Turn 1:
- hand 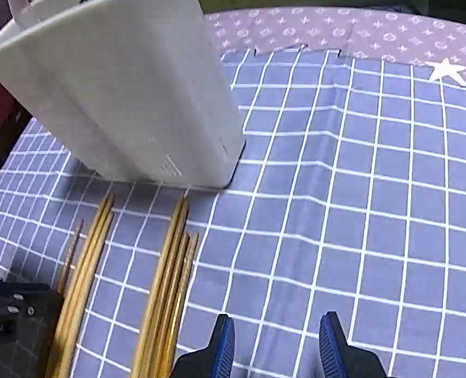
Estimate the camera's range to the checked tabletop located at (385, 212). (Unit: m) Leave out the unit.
0.19
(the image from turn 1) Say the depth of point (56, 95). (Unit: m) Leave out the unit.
0.18
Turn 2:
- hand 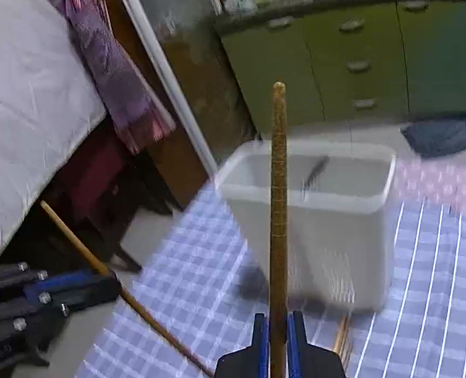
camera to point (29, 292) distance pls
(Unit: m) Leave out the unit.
0.17
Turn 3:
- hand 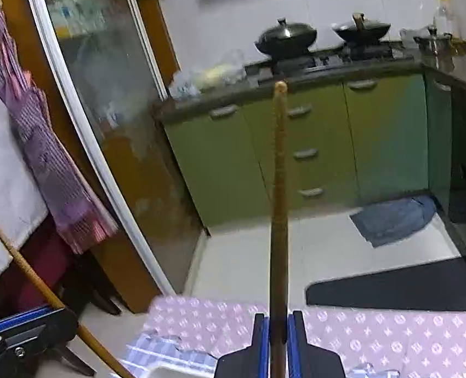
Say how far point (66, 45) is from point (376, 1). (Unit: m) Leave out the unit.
1.63
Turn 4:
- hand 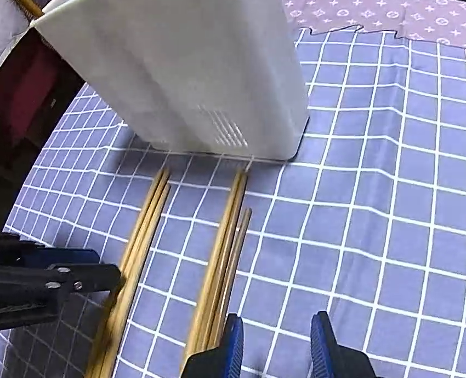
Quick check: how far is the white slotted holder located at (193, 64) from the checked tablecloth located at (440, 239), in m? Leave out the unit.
0.17
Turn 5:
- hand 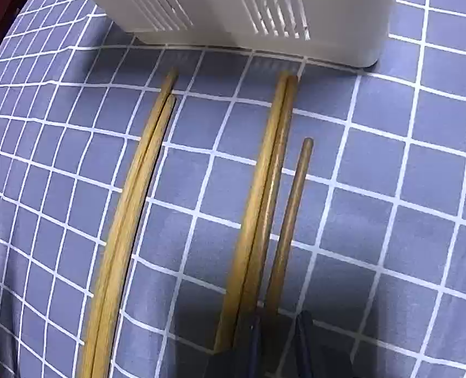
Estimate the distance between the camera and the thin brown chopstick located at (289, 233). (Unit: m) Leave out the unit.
0.13
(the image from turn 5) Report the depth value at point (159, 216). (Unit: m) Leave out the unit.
0.15
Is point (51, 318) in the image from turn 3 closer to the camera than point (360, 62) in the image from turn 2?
yep
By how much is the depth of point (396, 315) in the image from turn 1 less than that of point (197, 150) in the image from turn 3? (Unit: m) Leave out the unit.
1.53
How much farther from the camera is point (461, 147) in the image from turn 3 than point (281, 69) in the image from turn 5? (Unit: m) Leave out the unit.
0.96
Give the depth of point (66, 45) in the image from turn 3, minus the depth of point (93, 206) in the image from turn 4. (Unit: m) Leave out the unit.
0.74
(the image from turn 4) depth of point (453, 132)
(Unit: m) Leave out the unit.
0.20
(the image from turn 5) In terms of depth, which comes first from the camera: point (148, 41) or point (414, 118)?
point (414, 118)
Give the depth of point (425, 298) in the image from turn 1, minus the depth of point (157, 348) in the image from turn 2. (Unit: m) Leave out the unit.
-0.21
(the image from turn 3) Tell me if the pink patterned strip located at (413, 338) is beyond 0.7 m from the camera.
nope
